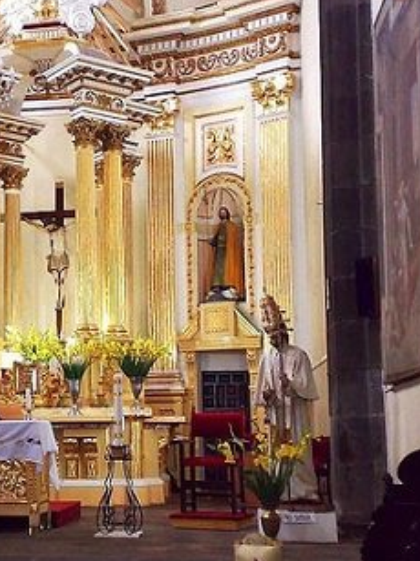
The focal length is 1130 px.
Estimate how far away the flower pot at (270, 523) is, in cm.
637.1
